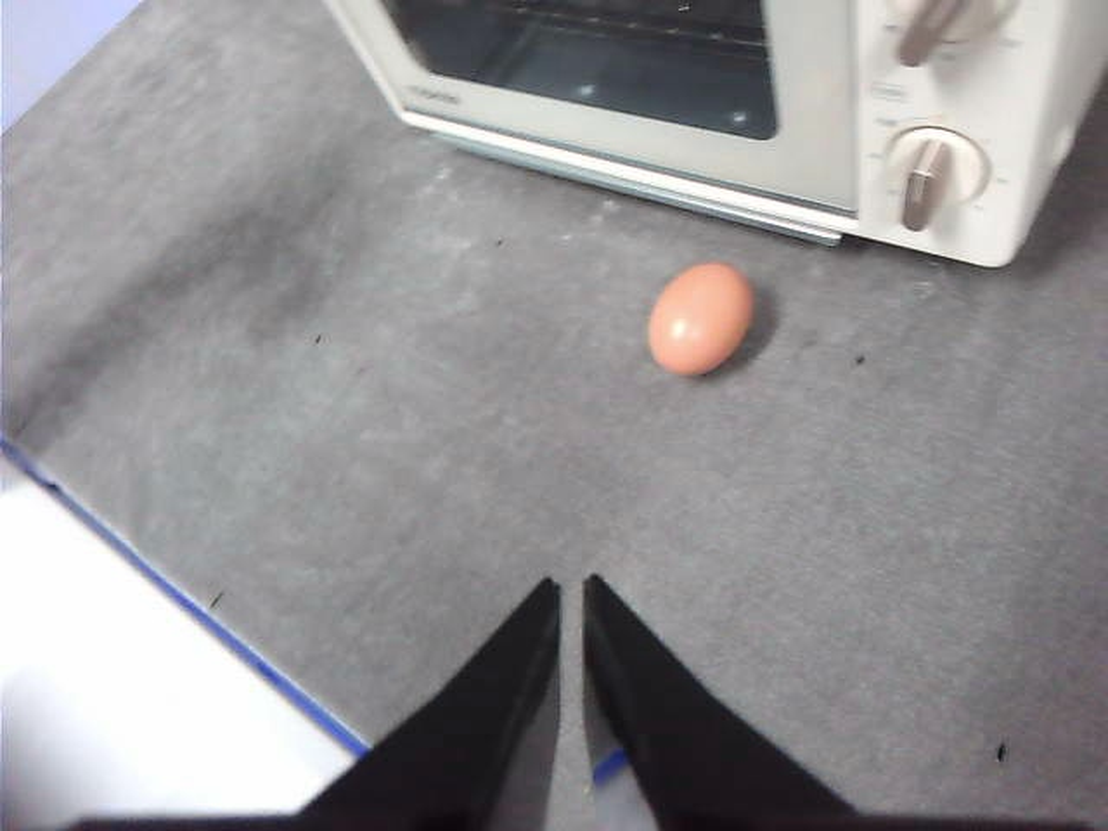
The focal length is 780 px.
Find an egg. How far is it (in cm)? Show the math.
Pixel: (702, 312)
Edge pixels: (674, 371), (726, 265)
Span in the image = √((726 - 674)² + (371 - 265)²) = 118 px
Physical span ≈ 5.5 cm
Distance = focal length × physical span / span in the image = 780 × 5.5 / 118 = 36.4 cm
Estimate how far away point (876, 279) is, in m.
0.37
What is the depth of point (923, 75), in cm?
26.6
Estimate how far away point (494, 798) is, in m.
0.07
